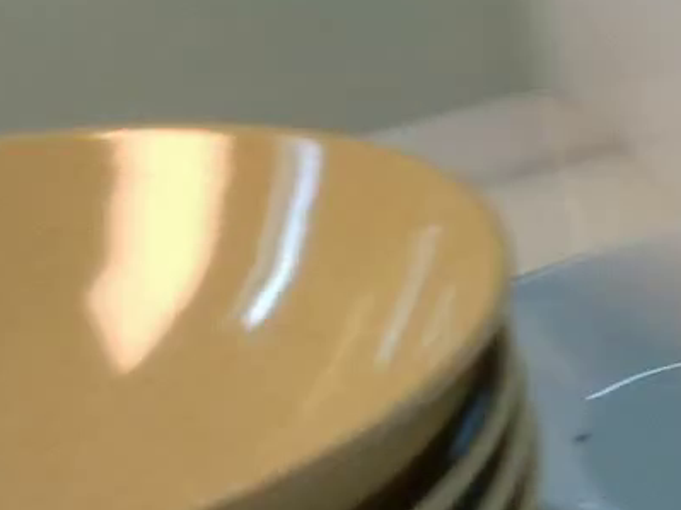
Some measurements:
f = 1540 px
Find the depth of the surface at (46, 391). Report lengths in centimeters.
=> 34.6
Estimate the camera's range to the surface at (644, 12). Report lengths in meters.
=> 0.535
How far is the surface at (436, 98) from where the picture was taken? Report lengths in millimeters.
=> 630
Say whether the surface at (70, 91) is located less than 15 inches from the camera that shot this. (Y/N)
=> N
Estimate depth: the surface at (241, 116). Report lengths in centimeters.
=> 61.1
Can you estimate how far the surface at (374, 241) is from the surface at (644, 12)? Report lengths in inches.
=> 10.0
